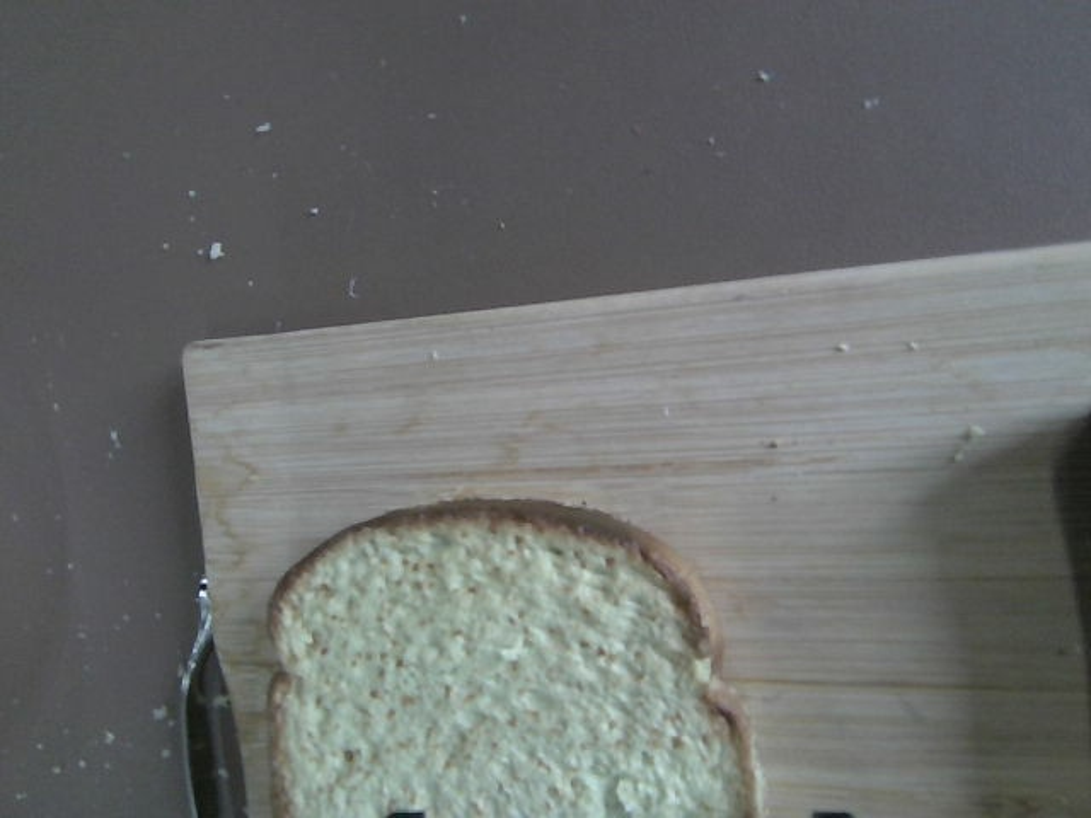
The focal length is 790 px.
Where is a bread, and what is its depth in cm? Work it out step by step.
Location: (495, 656)
Edges: (280, 659), (721, 659)
Size in pixels = 721 - 280 = 441 px
Real size ≈ 10.0 cm
Distance = focal length · real size / size in pixels = 790 · 10.0 / 441 = 17.9 cm
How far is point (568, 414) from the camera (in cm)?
18.0
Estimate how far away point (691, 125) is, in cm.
18.6
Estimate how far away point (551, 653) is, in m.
0.165
